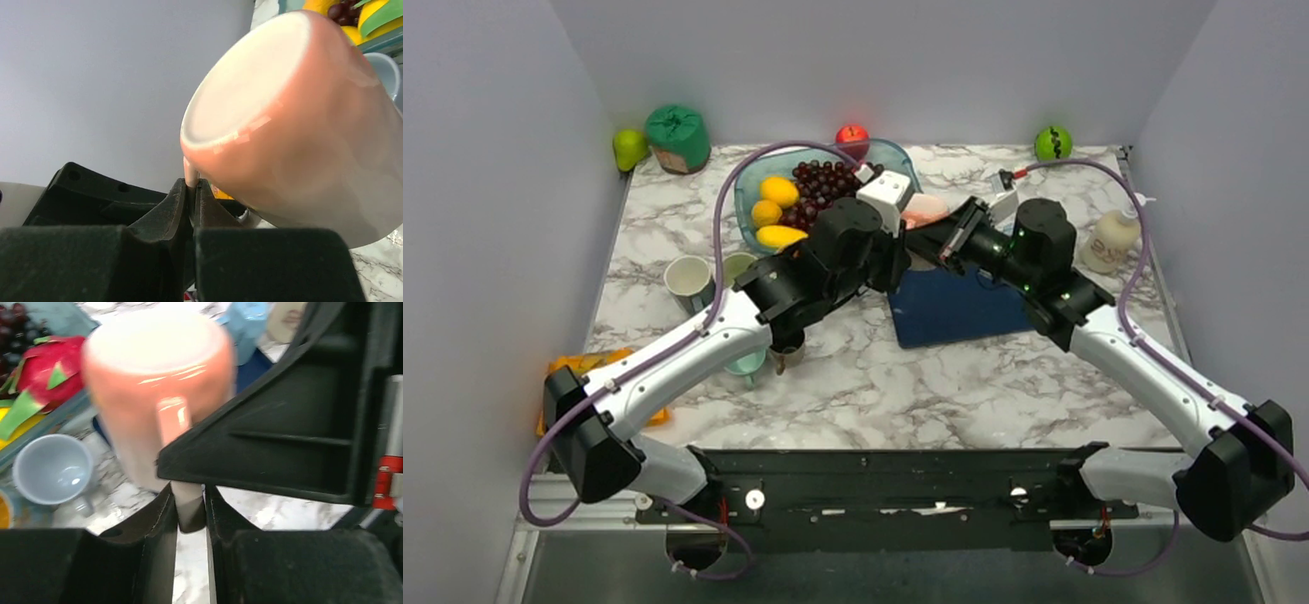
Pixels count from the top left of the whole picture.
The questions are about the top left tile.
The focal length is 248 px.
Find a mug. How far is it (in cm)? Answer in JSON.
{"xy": [302, 120], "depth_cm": 7.8}
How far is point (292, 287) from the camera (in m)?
0.03
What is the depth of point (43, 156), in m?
0.65
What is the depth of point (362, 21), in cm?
30.7
